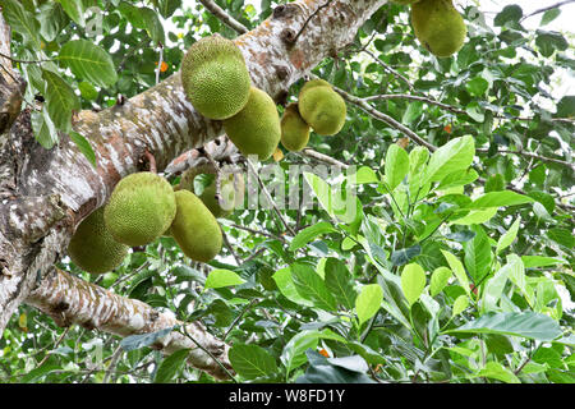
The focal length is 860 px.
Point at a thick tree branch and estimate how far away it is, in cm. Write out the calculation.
Position in the image: (123, 317)
Opposite edges: (38, 286), (230, 366)
Size in the image = √((230 - 38)² + (366 - 286)²) = 208 px
True size ≈ 70.4 cm
Depth = focal length × true size / size in the image = 860 × 70.4 / 208 = 291.1 cm
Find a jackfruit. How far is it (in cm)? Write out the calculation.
Position in the image: (216, 77)
Opposite edges: (206, 37), (225, 118)
Size in the image = √((225 - 206)² + (118 - 37)²) = 83 px
True size ≈ 26.3 cm
Depth = focal length × true size / size in the image = 860 × 26.3 / 83 = 272.5 cm
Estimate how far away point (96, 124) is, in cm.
250.6
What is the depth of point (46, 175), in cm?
234.4
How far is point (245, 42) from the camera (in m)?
2.89
